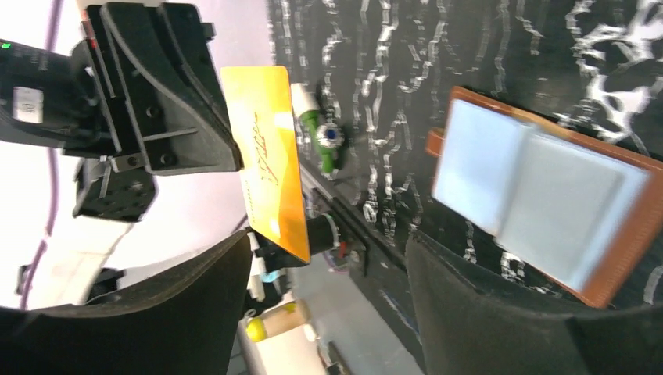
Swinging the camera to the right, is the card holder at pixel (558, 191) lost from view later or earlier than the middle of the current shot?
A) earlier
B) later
B
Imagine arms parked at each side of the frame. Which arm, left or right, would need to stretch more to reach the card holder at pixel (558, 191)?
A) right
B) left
B
